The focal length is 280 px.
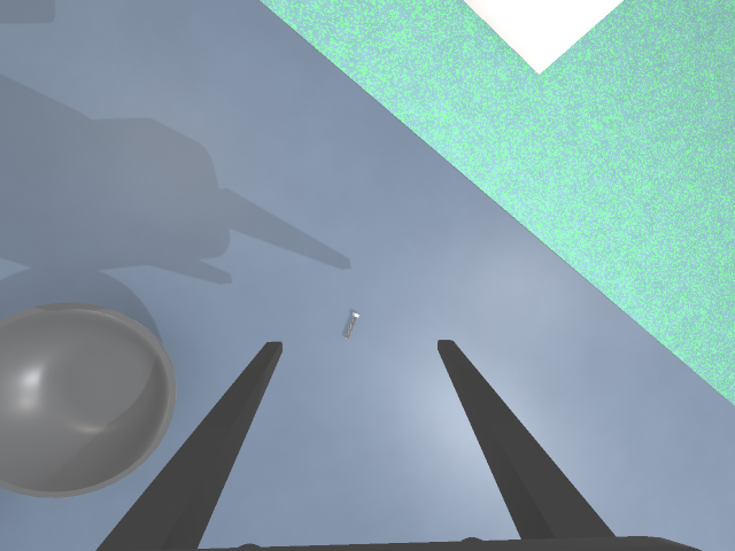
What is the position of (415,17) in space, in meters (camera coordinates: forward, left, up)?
(1.050, -0.176, 0.952)

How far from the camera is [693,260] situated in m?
1.305

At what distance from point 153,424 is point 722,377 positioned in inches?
86.31

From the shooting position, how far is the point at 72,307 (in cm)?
14.2

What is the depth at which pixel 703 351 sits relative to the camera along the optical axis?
1322mm

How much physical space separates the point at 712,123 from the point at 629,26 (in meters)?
0.601

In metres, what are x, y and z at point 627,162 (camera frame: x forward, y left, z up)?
(1.233, -1.127, 0.490)

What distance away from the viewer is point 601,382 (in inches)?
9.32

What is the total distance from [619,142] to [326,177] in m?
1.597

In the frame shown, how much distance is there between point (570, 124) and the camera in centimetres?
117.7

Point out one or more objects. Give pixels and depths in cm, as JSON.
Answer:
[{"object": "bolt", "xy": [351, 325], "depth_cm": 19.5}, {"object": "bowl", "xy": [79, 398], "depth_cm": 16.5}]

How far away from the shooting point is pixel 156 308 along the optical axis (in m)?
0.175

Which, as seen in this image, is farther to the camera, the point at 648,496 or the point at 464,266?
the point at 648,496

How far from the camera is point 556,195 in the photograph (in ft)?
3.834

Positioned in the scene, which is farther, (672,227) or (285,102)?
(672,227)

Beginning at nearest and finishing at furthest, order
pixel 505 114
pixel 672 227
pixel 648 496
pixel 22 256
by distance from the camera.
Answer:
pixel 22 256 → pixel 648 496 → pixel 505 114 → pixel 672 227

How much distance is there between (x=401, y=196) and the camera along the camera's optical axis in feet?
0.668

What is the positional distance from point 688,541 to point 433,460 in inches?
10.42
